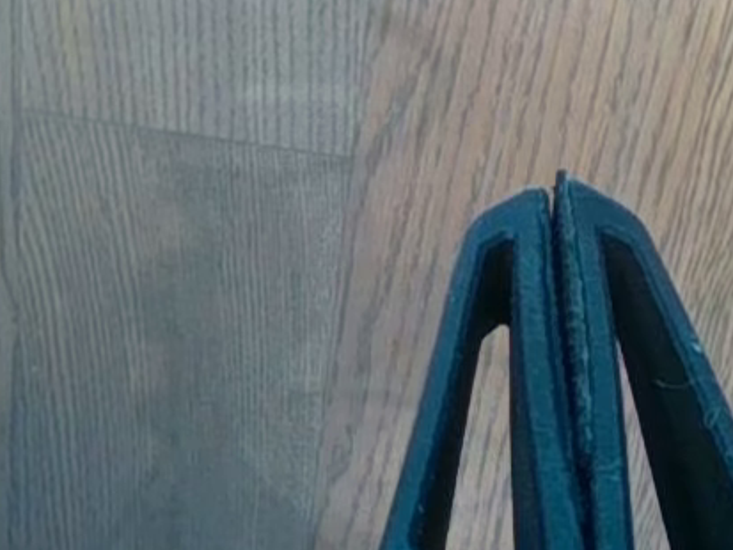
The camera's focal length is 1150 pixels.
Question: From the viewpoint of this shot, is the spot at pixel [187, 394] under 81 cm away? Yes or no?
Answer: Yes.

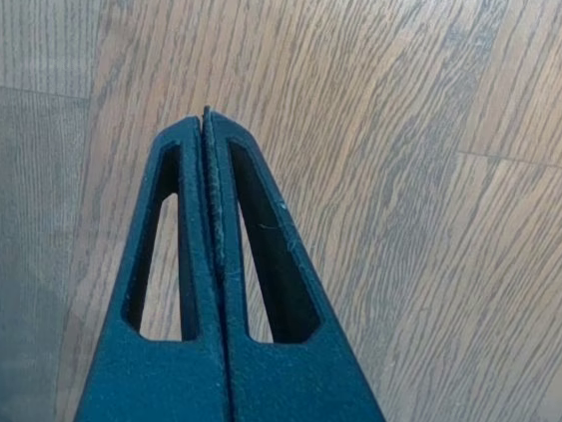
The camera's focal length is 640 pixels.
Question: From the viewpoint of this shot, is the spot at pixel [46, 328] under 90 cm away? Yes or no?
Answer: Yes.

